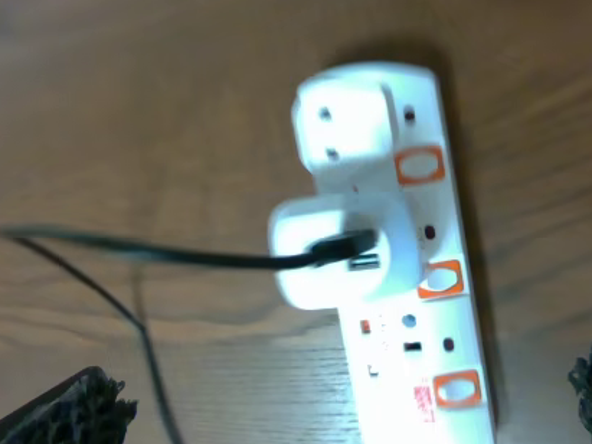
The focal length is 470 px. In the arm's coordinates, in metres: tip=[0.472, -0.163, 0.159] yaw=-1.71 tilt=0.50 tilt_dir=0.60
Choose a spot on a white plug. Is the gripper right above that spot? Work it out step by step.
White plug: at (382, 273)
Spot straight below the gripper: (422, 285)
Error right in the image ≈ -0.015 m
Error up in the image ≈ 0.005 m
Image right, in the arm's axes = (cos(yaw), sin(yaw)) = (cos(-1.71), sin(-1.71)) = (-0.139, -0.990)
Image up, in the arm's axes = (-sin(yaw), cos(yaw)) = (0.990, -0.139)
Move = error right × image right + error up × image up = -0.015 × (-0.139, -0.990) + 0.005 × (0.990, -0.139) = (0.007, 0.014) m
New position = tip + move = (0.472, -0.163) + (0.007, 0.014) = (0.479, -0.149) m
Distance to move = √(0.007² + 0.014²) = 0.016 m
Lined up (within 0.02 m)? 0.016 < 0.02, so yes
